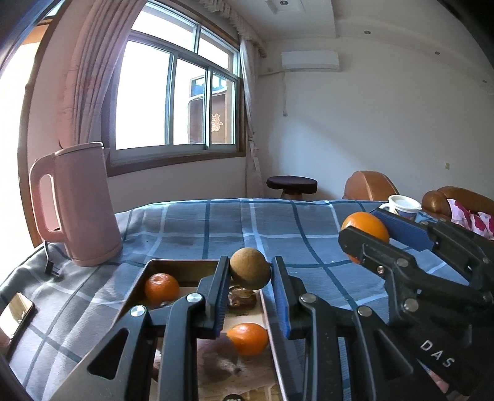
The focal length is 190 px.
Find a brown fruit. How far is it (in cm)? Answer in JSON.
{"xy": [249, 268], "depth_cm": 10.5}
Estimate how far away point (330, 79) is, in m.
1.91
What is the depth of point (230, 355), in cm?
12.1
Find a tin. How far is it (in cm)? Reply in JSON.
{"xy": [140, 284], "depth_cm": 19.4}
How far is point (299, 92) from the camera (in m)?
2.17
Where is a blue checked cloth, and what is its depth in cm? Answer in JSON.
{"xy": [247, 228], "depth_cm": 41.0}
